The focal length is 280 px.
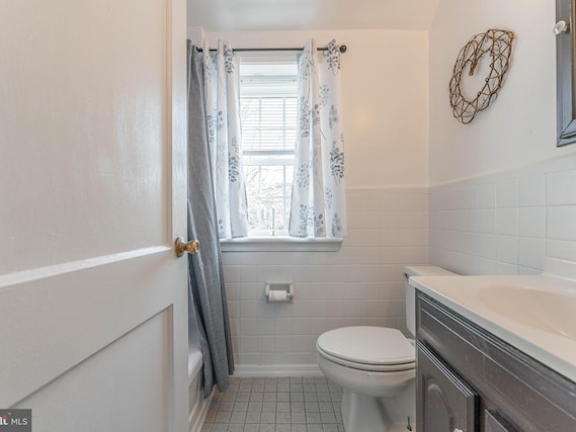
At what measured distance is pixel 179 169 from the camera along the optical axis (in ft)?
2.70

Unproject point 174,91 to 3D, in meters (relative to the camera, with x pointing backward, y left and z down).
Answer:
(-0.79, 0.32, -0.35)

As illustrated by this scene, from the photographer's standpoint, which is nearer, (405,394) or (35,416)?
(35,416)

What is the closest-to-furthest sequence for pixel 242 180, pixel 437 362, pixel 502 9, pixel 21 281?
pixel 21 281 < pixel 437 362 < pixel 502 9 < pixel 242 180

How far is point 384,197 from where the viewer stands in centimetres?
176

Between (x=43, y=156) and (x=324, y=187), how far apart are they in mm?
1434

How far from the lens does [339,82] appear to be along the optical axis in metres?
1.69

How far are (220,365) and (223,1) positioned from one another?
2021 millimetres

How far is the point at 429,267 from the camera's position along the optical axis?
61.1 inches

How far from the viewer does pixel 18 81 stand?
36cm

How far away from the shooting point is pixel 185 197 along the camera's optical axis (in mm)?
880

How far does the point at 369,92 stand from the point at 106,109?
1610 millimetres

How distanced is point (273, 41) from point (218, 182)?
37.5 inches

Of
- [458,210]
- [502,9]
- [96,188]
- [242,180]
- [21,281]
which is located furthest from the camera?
[242,180]

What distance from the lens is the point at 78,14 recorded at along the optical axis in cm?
46

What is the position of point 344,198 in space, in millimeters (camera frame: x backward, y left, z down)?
(-1684, -340, -103)

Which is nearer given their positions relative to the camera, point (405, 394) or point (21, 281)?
point (21, 281)

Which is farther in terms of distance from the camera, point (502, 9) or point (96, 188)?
point (502, 9)

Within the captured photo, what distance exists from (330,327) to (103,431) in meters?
1.42

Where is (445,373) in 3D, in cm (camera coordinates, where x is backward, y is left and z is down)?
(-69, -38, 39)

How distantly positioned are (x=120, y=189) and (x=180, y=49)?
1.79ft

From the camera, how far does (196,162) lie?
4.83 feet

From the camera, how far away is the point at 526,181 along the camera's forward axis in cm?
101
